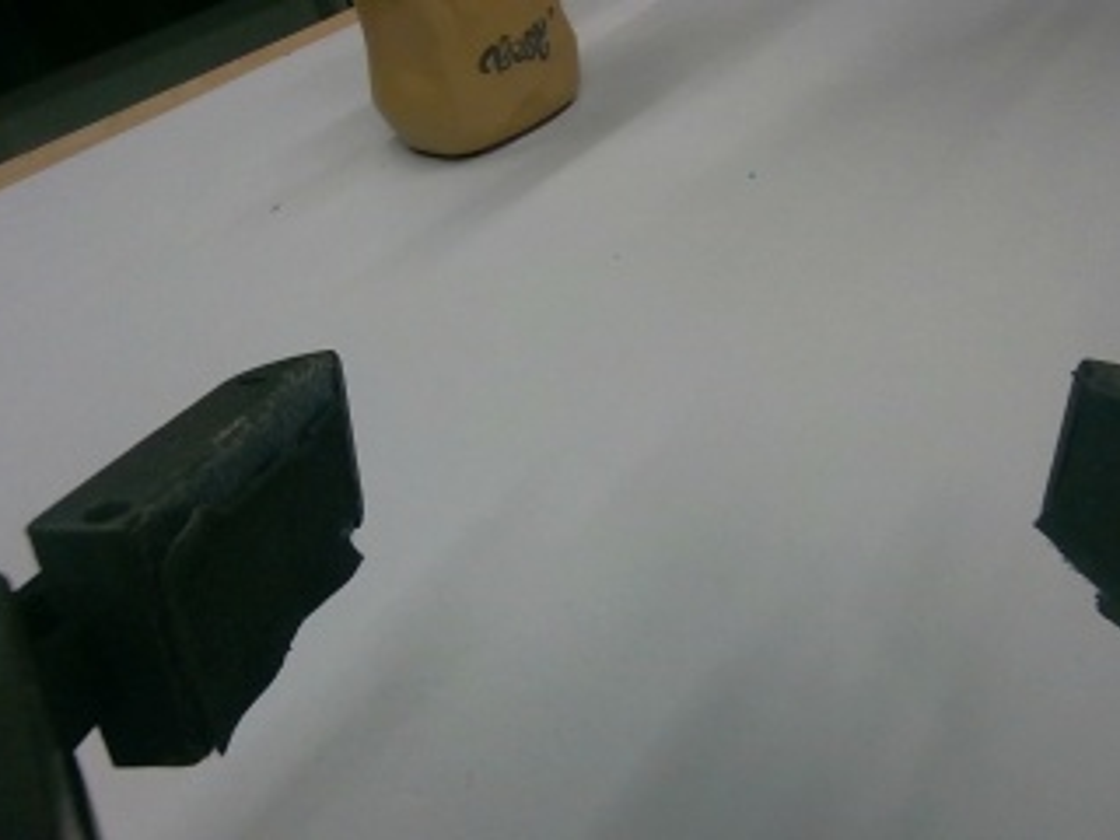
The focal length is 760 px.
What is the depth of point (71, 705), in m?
0.063
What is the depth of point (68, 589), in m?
0.063
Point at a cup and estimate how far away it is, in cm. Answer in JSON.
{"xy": [470, 68], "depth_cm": 27.3}
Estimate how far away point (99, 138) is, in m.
0.420
